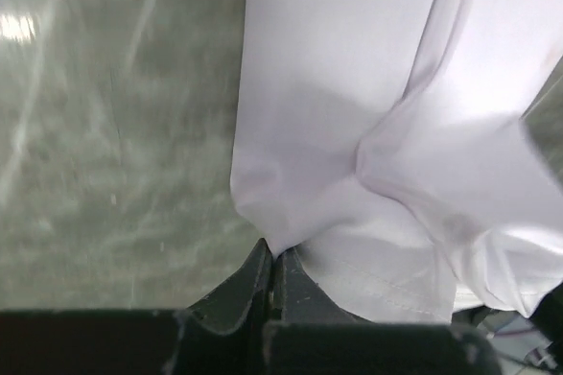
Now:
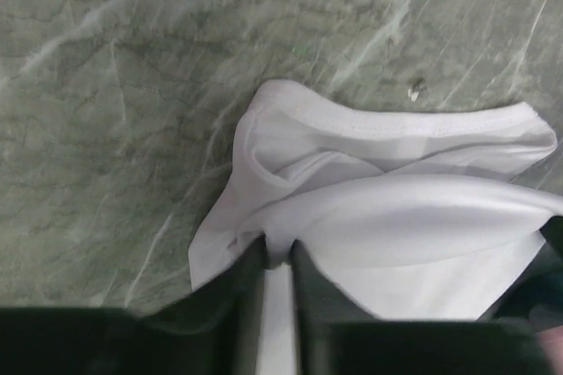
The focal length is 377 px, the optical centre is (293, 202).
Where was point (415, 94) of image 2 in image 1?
out of view
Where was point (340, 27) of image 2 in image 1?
out of view
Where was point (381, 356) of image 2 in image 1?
on the gripper
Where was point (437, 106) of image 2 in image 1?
out of view
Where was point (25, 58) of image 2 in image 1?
out of view
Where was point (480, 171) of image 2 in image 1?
out of view
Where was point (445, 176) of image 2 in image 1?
out of view
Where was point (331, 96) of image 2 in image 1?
out of view
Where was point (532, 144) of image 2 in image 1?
out of view
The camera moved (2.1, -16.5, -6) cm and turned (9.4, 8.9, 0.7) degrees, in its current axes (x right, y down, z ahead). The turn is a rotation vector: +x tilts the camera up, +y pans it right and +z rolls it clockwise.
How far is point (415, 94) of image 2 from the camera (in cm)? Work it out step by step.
In image 1: out of view, so can't triangulate
Depth by eye ≈ 20.4 cm
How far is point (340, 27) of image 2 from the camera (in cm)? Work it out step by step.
In image 1: out of view, so can't triangulate
Depth by eye ≈ 16.2 cm
